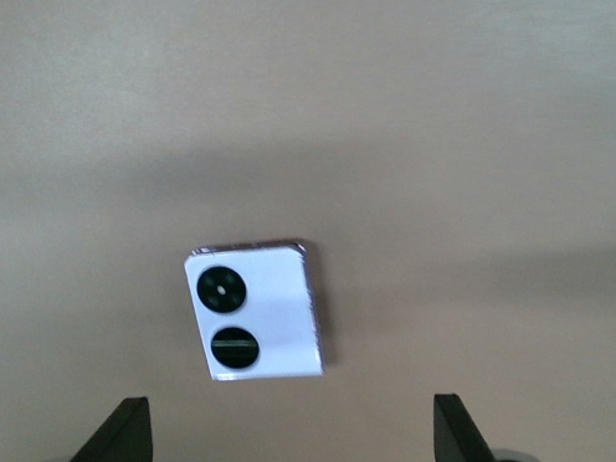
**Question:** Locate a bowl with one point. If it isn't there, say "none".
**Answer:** none

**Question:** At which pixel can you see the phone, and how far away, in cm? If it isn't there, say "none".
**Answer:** (x=253, y=308), 28.7 centimeters

